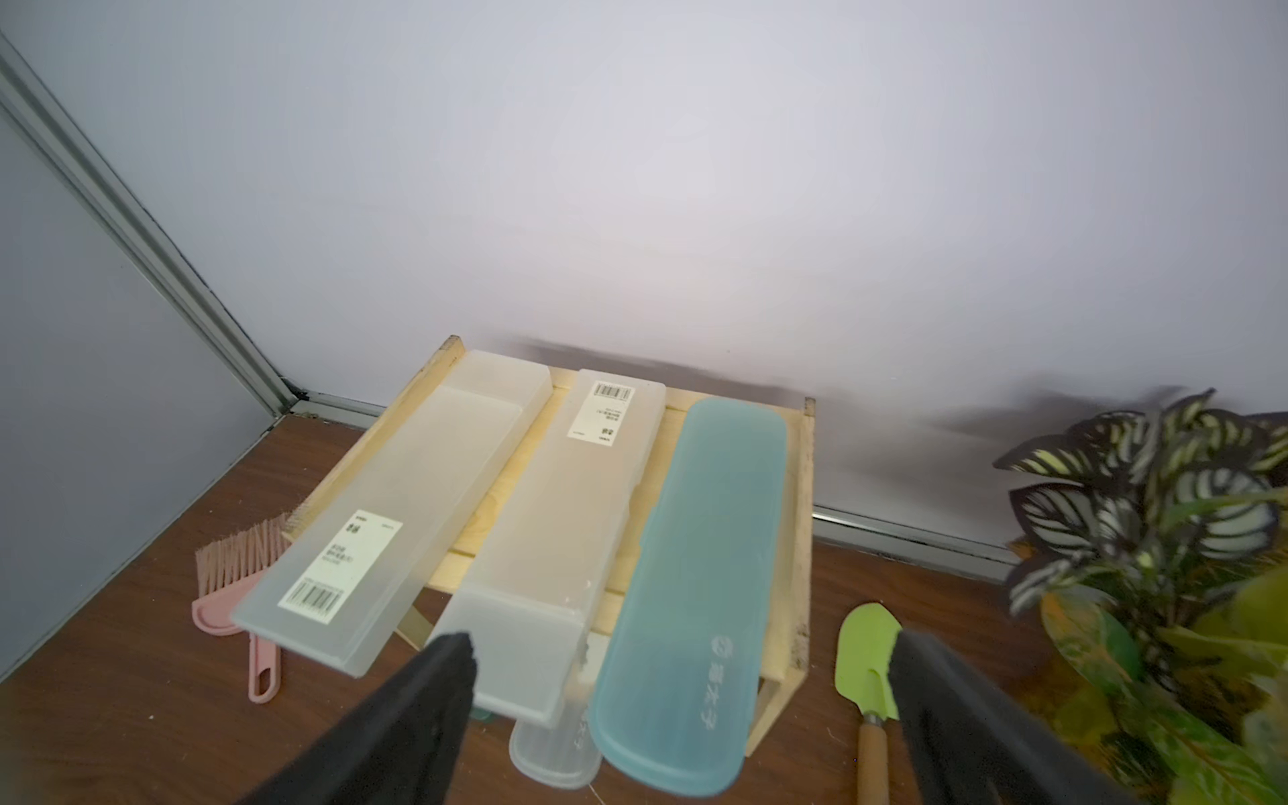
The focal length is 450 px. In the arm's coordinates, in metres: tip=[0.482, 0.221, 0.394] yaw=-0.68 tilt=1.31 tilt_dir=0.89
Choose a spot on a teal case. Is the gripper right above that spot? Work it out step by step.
Teal case: pixel (695, 558)
Spot straight below the gripper: (671, 799)
Offset right in the picture ~ 0.016 m
Offset up in the picture ~ 0.109 m
Picture right, in the arm's axes = (cos(yaw), sin(yaw)) = (cos(-0.68), sin(-0.68)) = (0.778, -0.629)
Picture up, in the arm's axes = (-sin(yaw), cos(yaw)) = (0.629, 0.778)
Move = offset right * picture right + offset up * picture up = 0.016 * (0.778, -0.629) + 0.109 * (0.629, 0.778) = (0.081, 0.075) m
New position = tip + move = (0.482, 0.221) + (0.081, 0.075) = (0.563, 0.296) m
Length of the move = sqrt(0.081**2 + 0.075**2) = 0.110 m
Lined up (within 0.02 m)? 0.110 >= 0.02, so no
